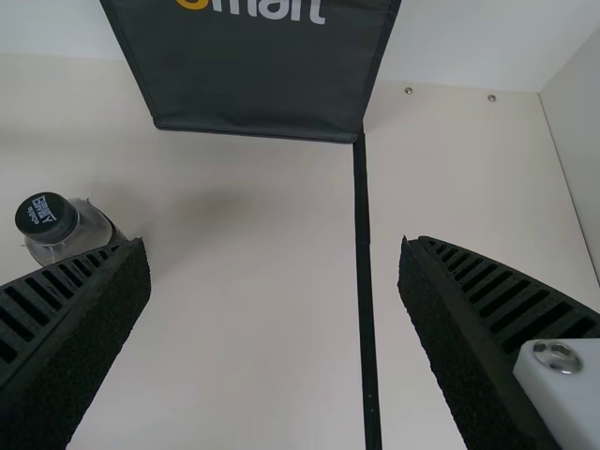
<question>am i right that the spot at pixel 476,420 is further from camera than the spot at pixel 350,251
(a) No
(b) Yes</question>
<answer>a</answer>
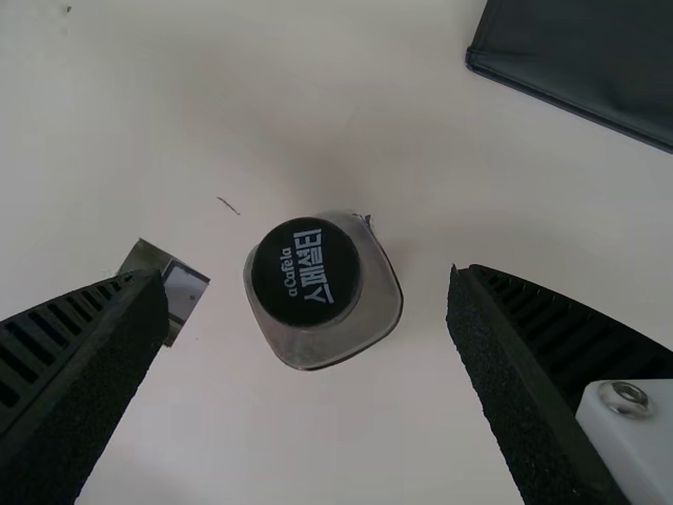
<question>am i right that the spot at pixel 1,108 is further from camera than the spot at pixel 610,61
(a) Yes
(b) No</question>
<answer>a</answer>
